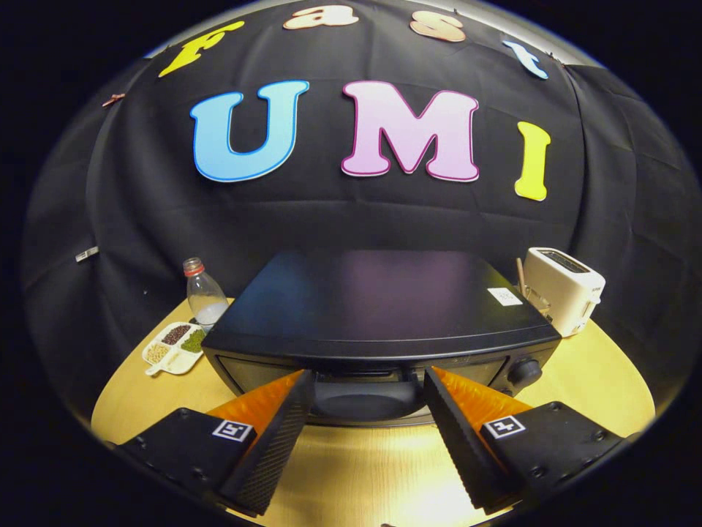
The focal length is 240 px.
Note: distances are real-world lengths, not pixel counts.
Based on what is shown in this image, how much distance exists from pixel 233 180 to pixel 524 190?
810mm

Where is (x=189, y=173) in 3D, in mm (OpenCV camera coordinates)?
(-434, -275, 483)

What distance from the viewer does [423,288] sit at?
0.807ft

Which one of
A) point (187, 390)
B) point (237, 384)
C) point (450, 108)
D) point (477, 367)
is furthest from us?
point (450, 108)

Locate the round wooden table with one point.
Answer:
[599,374]

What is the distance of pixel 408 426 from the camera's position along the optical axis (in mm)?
239

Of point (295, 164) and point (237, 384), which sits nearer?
point (237, 384)

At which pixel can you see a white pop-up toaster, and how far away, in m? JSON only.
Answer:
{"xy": [563, 290], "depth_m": 0.344}

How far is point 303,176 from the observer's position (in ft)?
1.71

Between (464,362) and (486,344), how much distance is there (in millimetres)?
25

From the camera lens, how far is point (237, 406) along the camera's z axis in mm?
85

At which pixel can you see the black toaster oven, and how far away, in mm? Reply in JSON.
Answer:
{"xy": [379, 311], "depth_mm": 209}

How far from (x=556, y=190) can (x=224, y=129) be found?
3.373 ft

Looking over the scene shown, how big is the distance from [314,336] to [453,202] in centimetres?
54.3

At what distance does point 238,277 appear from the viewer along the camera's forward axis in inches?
24.04

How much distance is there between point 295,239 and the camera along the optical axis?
58.2cm

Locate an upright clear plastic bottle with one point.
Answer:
[202, 294]

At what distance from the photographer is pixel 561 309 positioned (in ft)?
1.14

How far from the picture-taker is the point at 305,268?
0.30 meters

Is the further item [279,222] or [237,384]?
[279,222]

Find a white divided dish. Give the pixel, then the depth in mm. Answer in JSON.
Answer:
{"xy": [173, 349], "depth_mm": 362}

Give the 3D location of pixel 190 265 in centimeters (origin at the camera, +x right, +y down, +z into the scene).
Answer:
(-22.4, 0.0, 27.9)
